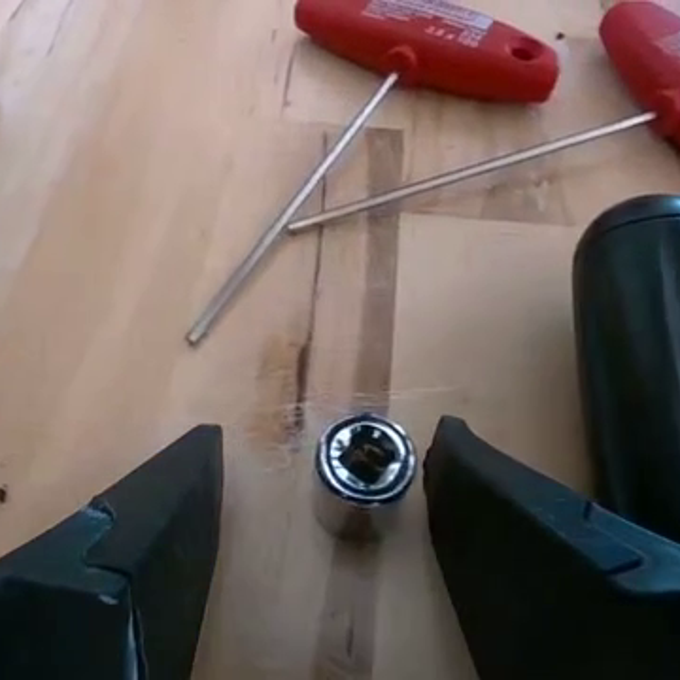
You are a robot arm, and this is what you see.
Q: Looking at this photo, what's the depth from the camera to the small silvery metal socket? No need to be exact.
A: 4 in
